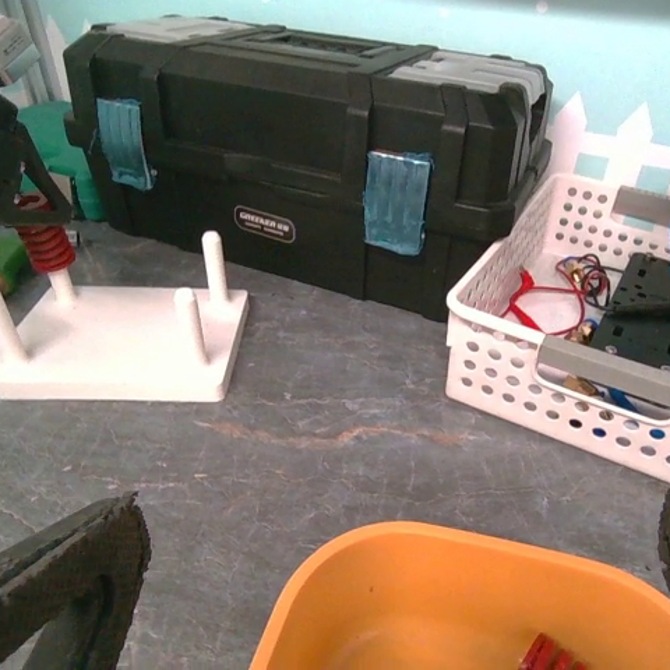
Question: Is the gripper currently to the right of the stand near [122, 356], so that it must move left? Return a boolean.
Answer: true

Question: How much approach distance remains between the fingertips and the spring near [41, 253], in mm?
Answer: 286

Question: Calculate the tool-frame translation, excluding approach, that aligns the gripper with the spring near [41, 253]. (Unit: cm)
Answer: 24.6 left / 4.7 down

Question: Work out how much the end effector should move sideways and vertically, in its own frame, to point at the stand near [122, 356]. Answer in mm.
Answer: 184 left / 108 down

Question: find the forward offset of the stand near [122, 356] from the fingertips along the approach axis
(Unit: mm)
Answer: 248

